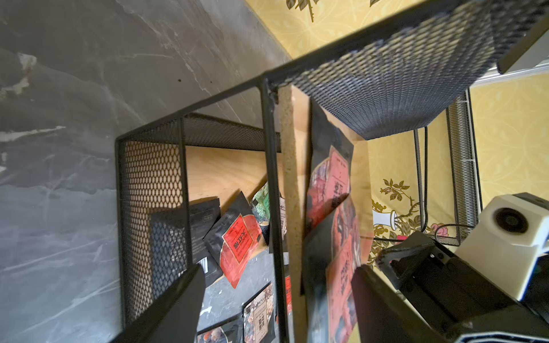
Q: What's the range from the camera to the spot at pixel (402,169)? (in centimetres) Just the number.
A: 70.0
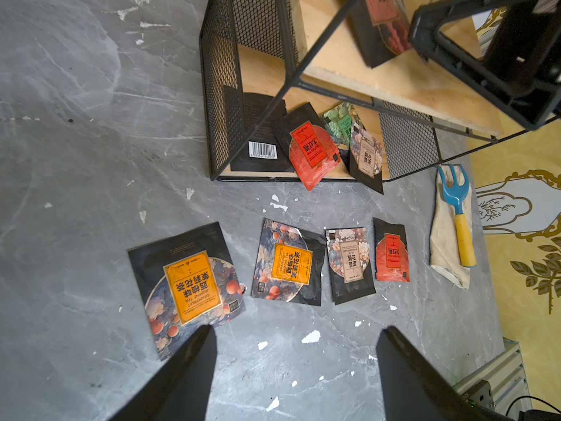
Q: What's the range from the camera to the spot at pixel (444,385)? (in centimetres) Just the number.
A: 6.3
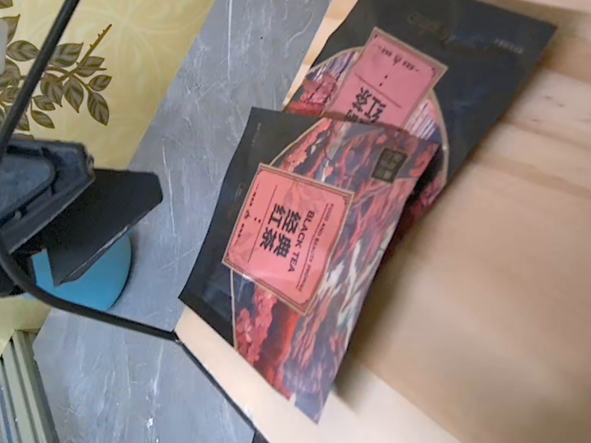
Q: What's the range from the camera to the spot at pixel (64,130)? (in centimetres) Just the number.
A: 63.0
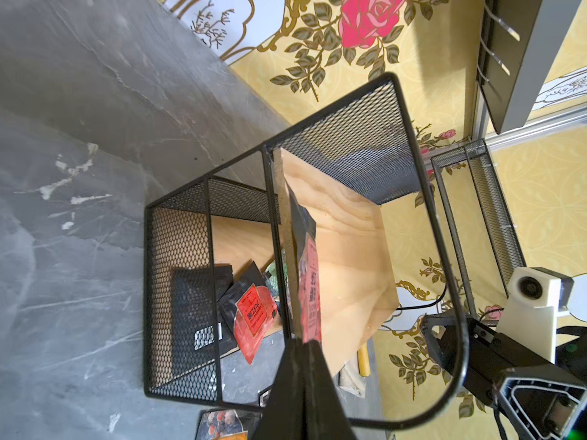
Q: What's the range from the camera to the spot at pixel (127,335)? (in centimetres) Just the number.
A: 21.9
